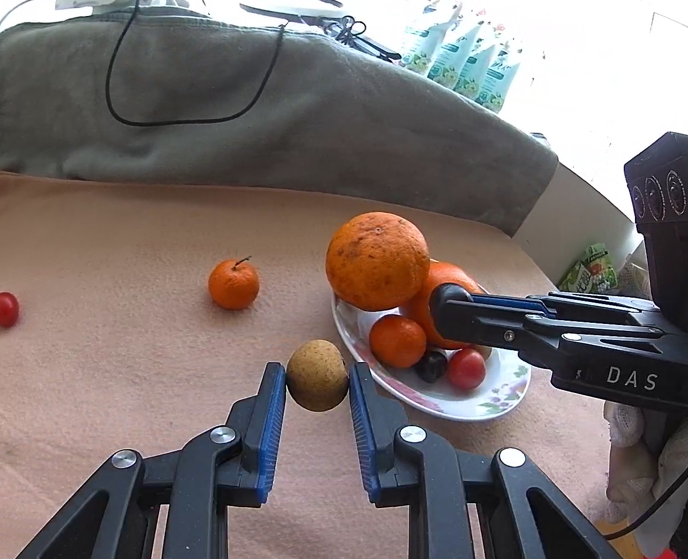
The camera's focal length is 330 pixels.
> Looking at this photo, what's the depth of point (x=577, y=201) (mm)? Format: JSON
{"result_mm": 578}
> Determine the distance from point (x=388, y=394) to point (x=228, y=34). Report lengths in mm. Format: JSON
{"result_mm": 340}
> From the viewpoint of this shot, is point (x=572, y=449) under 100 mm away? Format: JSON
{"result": false}
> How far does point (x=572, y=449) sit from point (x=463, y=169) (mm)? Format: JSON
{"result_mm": 377}
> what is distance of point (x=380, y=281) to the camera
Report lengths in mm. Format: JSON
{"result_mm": 202}
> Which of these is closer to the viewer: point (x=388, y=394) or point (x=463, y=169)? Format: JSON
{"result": "point (x=388, y=394)"}
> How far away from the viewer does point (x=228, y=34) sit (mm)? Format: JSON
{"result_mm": 234}
